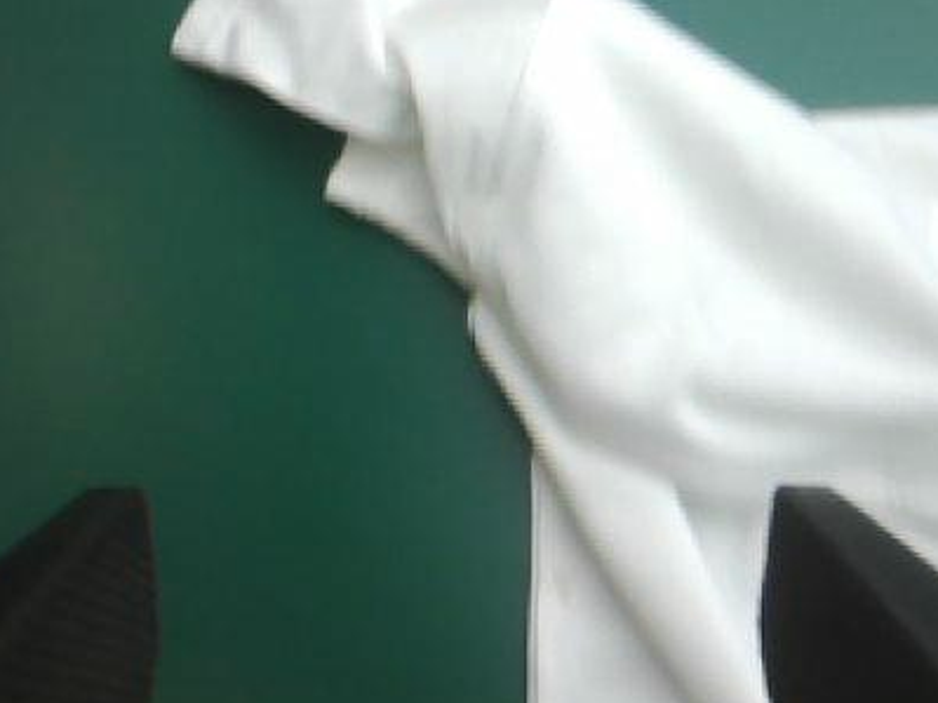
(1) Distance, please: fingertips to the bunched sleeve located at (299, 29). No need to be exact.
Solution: Approximately 11 in.
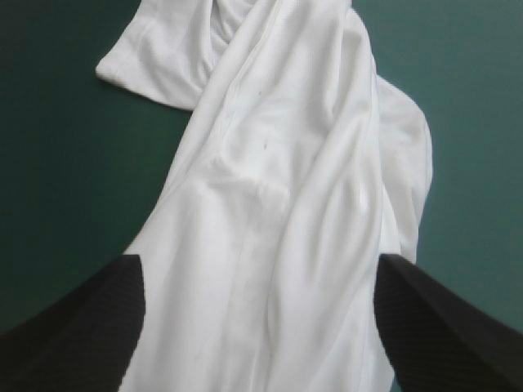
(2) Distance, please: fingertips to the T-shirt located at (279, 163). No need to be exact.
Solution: Approximately 7 in.
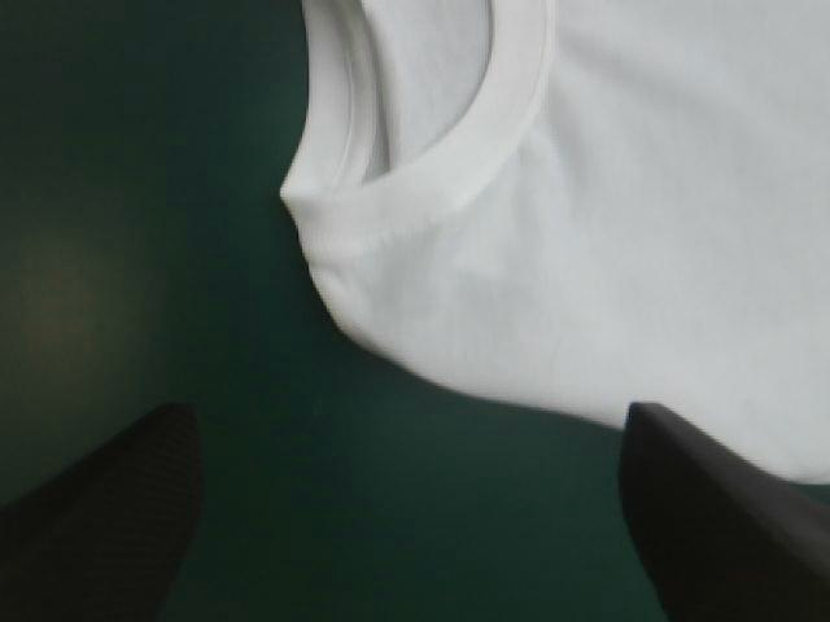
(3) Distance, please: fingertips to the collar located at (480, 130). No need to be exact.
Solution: Approximately 6 in.
